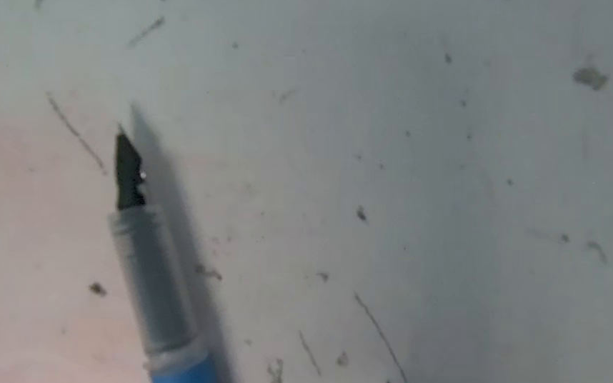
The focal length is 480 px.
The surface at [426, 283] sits 9.2 cm from the camera.
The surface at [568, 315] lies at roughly 8.4 cm from the camera.
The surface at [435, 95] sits 8.9 cm from the camera.
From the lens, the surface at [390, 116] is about 9.2 cm away.
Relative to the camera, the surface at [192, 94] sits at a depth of 10.3 cm.
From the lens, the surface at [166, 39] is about 10.4 cm away.
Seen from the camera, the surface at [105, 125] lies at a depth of 10.9 cm.
